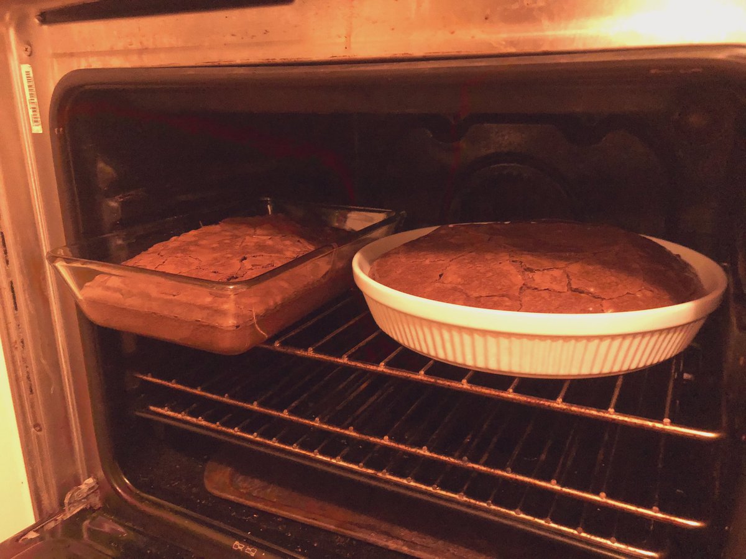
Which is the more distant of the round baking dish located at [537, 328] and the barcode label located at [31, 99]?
barcode label
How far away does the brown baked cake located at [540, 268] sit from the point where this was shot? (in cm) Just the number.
51.0
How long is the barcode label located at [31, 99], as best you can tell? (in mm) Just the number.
52
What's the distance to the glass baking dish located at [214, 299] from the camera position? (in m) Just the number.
0.521
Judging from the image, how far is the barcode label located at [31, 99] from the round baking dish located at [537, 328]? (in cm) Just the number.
40.1
